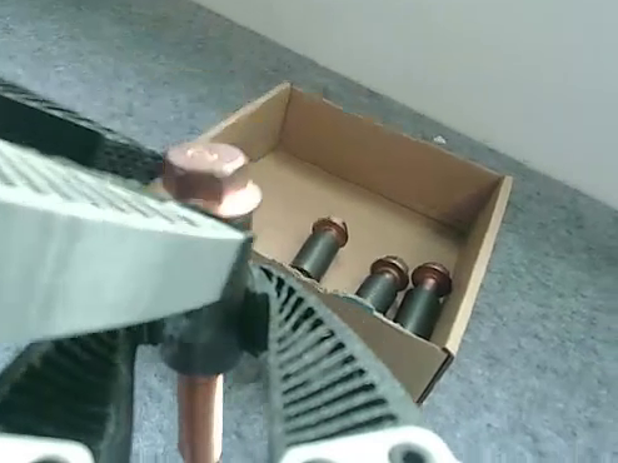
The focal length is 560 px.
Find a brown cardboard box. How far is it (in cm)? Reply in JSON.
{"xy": [413, 200], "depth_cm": 35.7}
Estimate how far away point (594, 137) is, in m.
0.409
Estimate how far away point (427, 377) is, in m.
0.220
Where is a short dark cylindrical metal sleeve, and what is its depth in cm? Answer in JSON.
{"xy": [327, 238], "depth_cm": 30.2}
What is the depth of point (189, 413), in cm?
11.9
